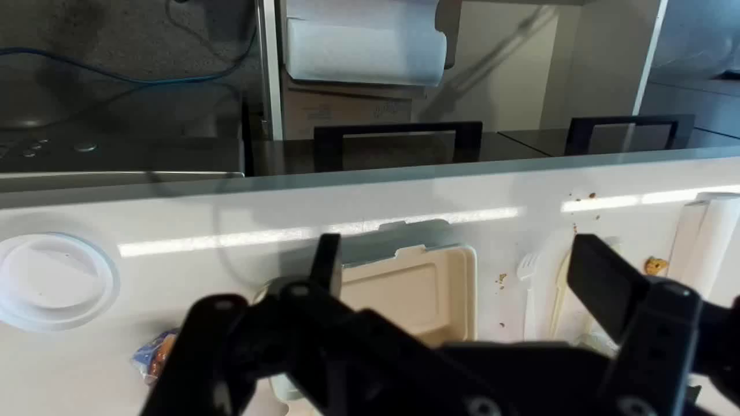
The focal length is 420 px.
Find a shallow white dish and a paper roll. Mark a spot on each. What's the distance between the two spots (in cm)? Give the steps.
Shallow white dish: pixel (52, 277), depth: about 35.6 cm
Paper roll: pixel (364, 52), depth: about 63.7 cm
Difference in the image plane: about 39.0 cm
Depth difference = 63.7 - 35.6 = 28.1 cm
Distance = sqrt(difference in the image plane^2 + depth difference^2) = sqrt(39.0^2 + 28.1^2) = 48.1 cm
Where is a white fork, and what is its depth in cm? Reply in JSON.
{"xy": [527, 271], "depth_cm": 50.8}
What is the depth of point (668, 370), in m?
0.079
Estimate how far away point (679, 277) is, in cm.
58.5
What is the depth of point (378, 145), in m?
0.529
